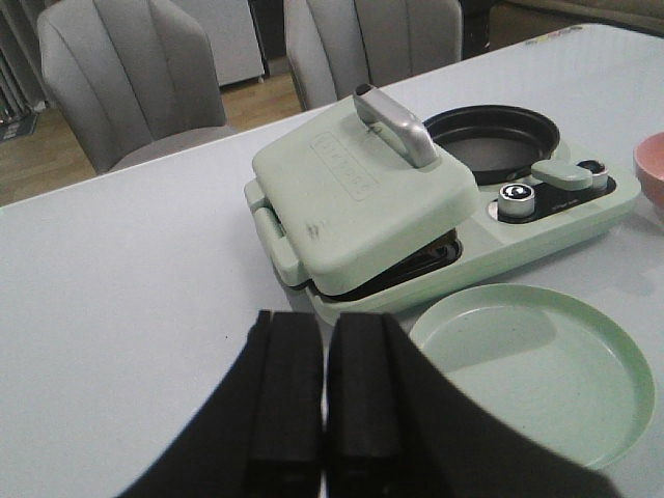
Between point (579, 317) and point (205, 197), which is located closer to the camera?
point (579, 317)

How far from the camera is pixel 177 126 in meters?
1.715

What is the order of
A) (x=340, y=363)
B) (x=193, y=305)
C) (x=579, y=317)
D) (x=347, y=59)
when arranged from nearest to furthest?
(x=340, y=363) → (x=579, y=317) → (x=193, y=305) → (x=347, y=59)

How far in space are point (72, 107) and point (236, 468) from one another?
1599 millimetres

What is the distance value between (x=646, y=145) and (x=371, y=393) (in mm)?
592

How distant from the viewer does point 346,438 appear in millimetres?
79

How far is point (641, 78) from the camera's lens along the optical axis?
82.8cm

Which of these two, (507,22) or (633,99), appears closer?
(633,99)

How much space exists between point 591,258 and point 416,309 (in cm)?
18.8

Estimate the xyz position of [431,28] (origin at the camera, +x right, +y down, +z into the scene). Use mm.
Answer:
(259, -521, 1351)

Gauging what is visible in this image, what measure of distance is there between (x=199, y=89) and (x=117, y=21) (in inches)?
11.79

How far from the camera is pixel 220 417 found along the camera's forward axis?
0.077 meters

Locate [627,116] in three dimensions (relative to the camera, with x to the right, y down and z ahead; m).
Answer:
(0.423, -0.157, 0.737)

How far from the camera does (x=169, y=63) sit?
1.609 metres

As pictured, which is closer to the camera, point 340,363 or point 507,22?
point 340,363

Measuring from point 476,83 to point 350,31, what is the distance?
57.3cm

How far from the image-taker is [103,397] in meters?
0.470

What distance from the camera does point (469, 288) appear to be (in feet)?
1.548

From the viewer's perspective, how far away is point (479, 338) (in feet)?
1.474

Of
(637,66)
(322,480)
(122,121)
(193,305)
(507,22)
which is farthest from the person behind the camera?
(507,22)

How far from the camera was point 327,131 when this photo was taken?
565 millimetres

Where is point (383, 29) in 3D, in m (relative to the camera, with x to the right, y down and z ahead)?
(0.137, -0.532, 1.386)

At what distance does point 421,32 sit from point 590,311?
3.615ft
